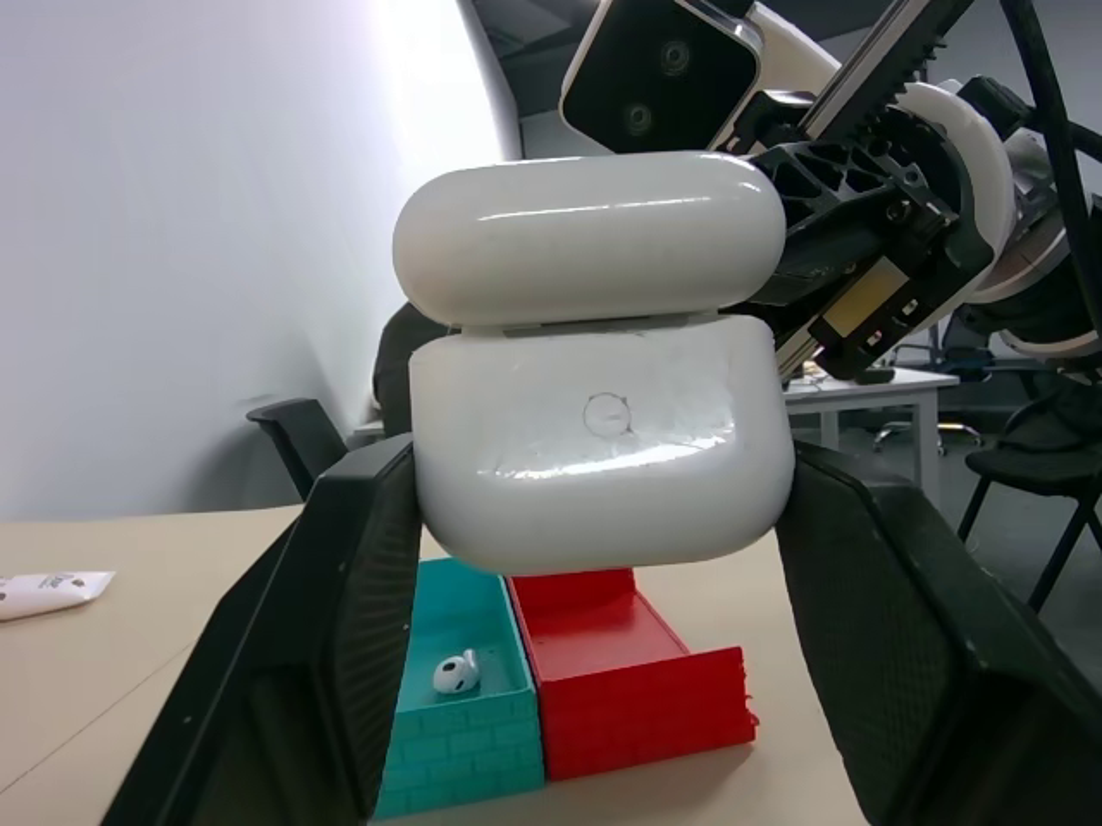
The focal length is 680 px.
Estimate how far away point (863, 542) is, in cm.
7.4
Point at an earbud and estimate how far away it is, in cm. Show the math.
Location: (457, 675)
Opposite edges: (433, 681), (477, 667)
Apparent size = √((477 - 433)² + (681 - 667)²) = 46 px
True size ≈ 2.0 cm
Distance = focal length · true size / apparent size = 680 · 2.0 / 46 = 29.6 cm
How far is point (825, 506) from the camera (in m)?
0.09
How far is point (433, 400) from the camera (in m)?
0.09
